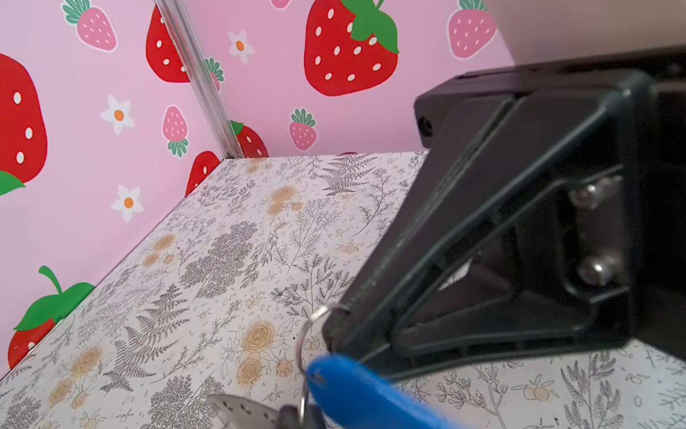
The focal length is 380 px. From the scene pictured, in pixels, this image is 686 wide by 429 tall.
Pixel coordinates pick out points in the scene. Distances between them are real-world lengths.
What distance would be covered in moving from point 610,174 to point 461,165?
3.1cm

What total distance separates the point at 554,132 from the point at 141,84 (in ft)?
2.487

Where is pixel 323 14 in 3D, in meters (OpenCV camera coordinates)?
(-0.037, -0.312, 0.630)

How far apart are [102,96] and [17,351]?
0.396 m

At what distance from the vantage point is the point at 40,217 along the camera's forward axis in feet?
1.749

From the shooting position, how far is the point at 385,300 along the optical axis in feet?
0.295

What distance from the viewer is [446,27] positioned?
58.0 centimetres

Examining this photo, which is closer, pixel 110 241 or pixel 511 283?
pixel 511 283

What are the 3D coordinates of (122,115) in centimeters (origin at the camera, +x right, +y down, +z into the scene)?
(-40.2, -16.7, 64.5)

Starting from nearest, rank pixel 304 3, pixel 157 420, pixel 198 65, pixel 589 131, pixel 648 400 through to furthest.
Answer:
pixel 589 131
pixel 648 400
pixel 157 420
pixel 304 3
pixel 198 65

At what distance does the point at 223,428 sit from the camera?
35.6cm

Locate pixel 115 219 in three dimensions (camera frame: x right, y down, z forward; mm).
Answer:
(-409, 8, 640)

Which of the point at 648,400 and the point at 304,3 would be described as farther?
the point at 304,3

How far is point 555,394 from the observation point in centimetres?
32.2

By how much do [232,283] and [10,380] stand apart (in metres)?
0.317

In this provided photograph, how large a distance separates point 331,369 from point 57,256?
2.124 feet

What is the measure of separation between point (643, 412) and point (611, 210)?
28.8 cm

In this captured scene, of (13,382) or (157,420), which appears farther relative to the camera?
(13,382)

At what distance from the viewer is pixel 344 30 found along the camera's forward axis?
0.634 meters

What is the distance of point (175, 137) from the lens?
751 mm

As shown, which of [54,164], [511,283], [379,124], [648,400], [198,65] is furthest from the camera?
[198,65]

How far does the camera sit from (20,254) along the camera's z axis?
0.512m

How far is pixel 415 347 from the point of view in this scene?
96 millimetres
